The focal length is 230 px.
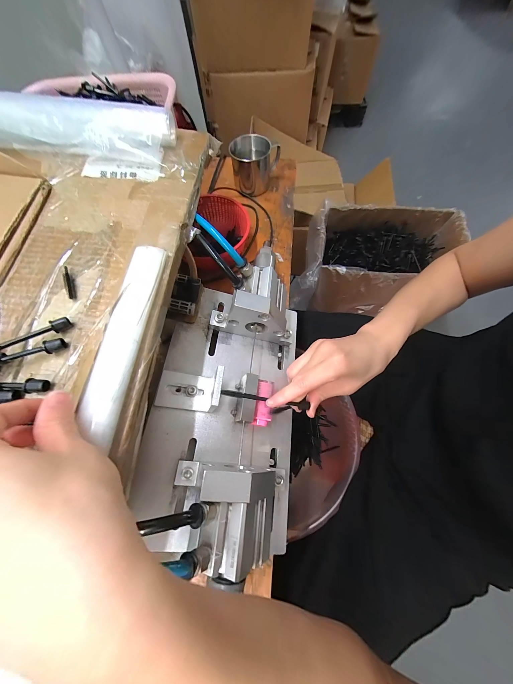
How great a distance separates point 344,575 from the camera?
35.4cm

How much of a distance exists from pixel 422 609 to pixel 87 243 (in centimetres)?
60.4

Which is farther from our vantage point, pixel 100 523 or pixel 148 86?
pixel 148 86

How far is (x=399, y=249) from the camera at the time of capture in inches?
30.09

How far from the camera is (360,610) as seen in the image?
0.319 m

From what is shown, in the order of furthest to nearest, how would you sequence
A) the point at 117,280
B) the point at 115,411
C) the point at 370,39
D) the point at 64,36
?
the point at 370,39
the point at 64,36
the point at 117,280
the point at 115,411

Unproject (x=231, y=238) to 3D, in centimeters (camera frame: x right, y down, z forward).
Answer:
(-4.3, -18.4, 40.4)

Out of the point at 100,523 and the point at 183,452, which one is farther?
the point at 183,452

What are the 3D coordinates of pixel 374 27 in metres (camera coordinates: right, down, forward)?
(0.640, -1.710, 1.246)

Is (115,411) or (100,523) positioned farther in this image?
(115,411)

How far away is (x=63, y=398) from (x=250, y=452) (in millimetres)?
177

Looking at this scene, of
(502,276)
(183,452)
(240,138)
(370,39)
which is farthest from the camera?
(370,39)

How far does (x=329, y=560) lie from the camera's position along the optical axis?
1.213 ft

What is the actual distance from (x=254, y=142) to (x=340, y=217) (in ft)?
1.778

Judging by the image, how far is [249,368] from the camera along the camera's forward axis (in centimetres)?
28.3

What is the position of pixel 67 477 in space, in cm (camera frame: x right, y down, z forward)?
(-7.7, 5.5, 9.3)

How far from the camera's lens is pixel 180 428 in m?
0.237

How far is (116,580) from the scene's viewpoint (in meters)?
0.075

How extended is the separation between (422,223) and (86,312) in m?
1.052

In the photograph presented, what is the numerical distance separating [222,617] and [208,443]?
0.142 meters

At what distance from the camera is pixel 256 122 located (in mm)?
985

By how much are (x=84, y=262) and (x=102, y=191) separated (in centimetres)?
9.5

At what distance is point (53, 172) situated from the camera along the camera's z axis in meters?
0.253
